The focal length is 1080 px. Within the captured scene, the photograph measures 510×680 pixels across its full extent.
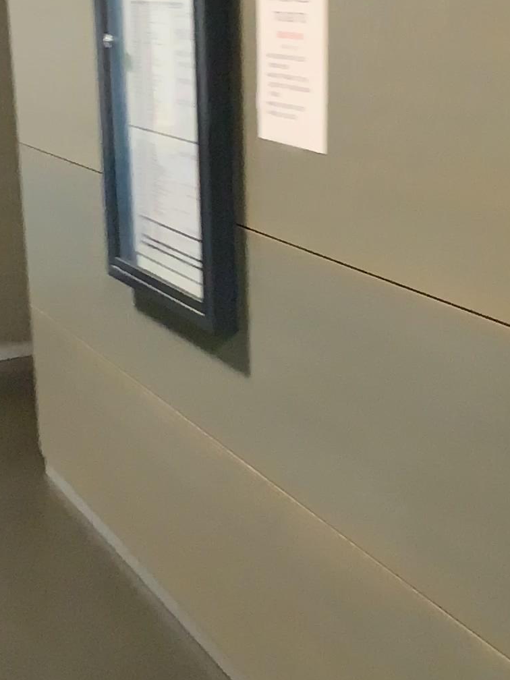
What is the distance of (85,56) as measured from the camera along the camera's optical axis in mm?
2580

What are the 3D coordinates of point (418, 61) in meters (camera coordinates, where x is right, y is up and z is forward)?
(0.24, 0.41, 1.55)

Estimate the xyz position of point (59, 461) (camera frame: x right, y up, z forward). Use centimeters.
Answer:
(-59, -36, 330)

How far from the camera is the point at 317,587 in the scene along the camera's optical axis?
2.11 m

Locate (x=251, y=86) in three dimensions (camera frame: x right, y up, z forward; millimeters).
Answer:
(-5, 466, 1950)

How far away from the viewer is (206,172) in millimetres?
2093

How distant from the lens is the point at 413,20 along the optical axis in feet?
5.05

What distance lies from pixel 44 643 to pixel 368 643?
999 mm

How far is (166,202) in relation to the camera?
2367mm

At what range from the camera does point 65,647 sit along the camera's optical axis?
8.70 ft

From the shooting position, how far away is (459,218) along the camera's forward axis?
1551 millimetres

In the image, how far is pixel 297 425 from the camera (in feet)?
6.77

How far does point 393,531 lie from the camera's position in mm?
1845

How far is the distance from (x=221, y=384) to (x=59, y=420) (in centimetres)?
106
